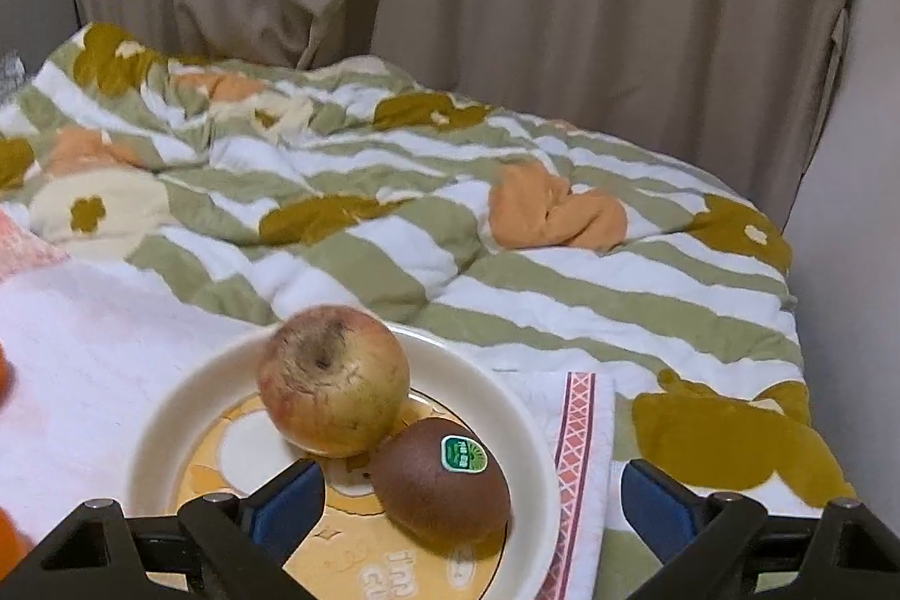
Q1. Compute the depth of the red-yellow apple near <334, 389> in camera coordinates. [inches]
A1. Somewhere near 9.2 in.

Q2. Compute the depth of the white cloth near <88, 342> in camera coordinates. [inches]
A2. Somewhere near 12.0 in.

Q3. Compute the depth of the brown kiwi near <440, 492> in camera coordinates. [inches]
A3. Somewhere near 8.8 in.

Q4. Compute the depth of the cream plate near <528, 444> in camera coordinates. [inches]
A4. Somewhere near 10.2 in.

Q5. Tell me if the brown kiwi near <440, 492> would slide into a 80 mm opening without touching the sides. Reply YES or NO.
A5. YES

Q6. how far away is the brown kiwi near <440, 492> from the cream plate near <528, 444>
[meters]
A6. Around 0.054 m, point to point.

